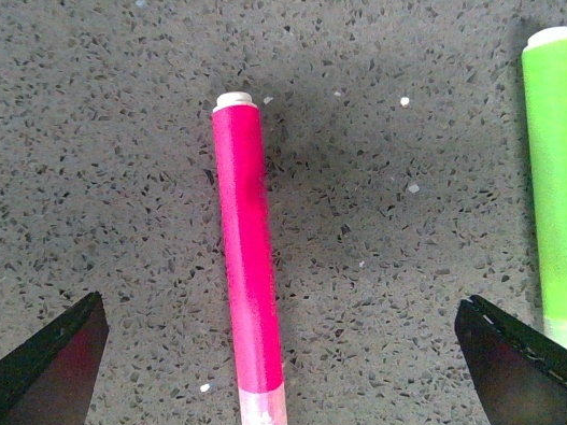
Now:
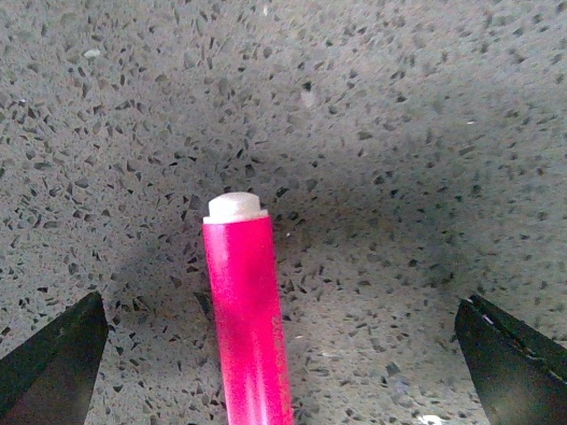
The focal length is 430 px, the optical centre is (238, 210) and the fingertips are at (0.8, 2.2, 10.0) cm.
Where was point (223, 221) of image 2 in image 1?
[227, 106]
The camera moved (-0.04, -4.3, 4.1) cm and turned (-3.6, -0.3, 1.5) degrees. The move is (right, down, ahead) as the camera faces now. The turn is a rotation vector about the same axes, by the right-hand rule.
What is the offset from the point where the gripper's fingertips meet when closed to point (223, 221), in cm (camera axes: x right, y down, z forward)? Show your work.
Same point in image 1: (227, 106)
Lens distortion: small
With the camera's turn undone = (227, 106) rotated by (3.6, 0.3, -1.5) degrees = (226, 77)
Parallax in y = 77 − 221 = -144 px
Pixels from centre = 77 − 210 = -133 px
Depth = (focal length × move down − pixels from centre × move ahead) ÷ parallax = (430 × (-4.3) − (-133) × 4.1) ÷ (-144) = (-1849 − (-545.3)) ÷ (-144) = -1303.7 ÷ (-144) = 9.1 cm
Right of the camera = (x − centre x) × depth ÷ focal length = (223 − 238) × 9.1 ÷ 430 = -0.3 cm
Down from the camera = (y − centre y) × depth ÷ focal length = (221 − 210) × 9.1 ÷ 430 = 0.2 cm
Offset = (right, down, depth) − fingertips = (-0.3, 0.2, 9.1) − (0.8, 2.2, 10.0) = (-1.1, -2.0, -0.9) cm
Is that point where the fingertips would close? no
